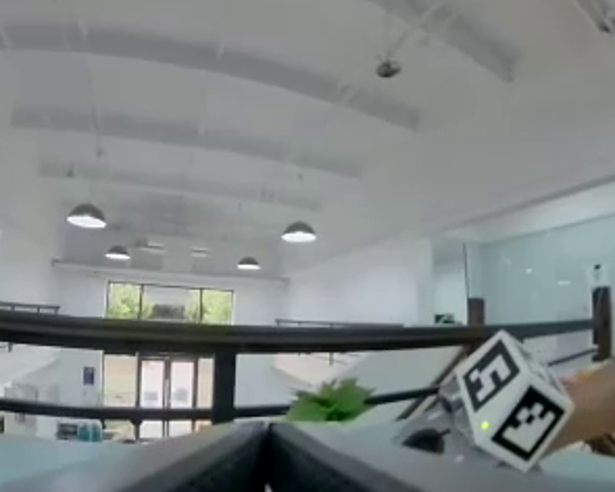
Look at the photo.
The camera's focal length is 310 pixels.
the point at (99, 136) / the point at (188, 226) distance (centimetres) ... 249
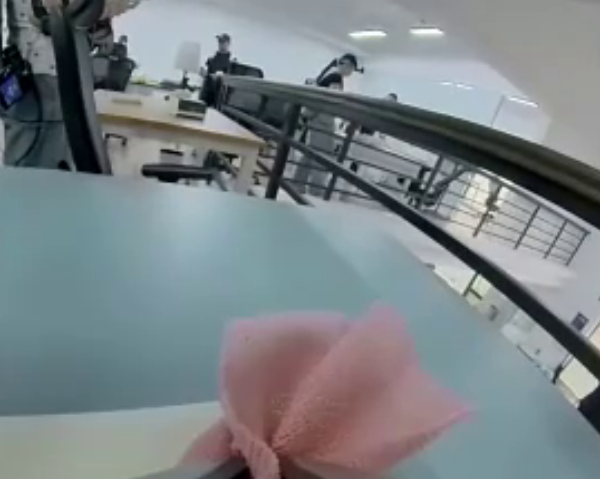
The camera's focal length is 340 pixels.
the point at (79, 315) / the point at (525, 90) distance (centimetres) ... 508
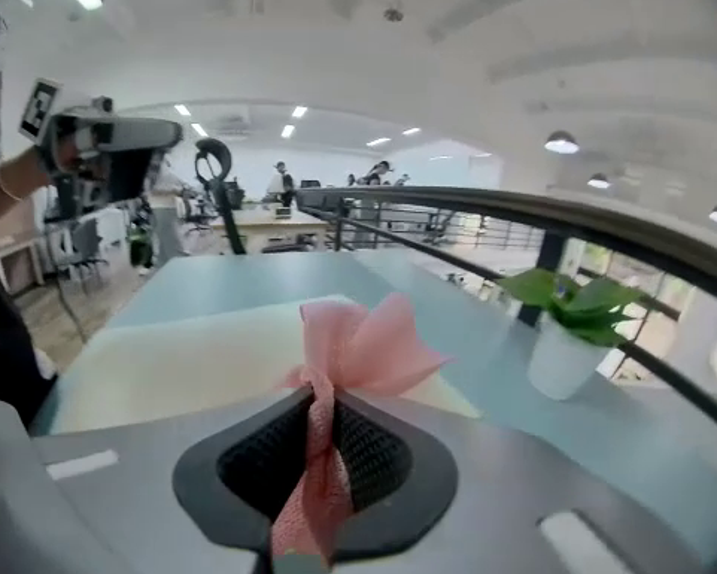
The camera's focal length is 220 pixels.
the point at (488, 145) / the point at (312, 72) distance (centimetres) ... 365
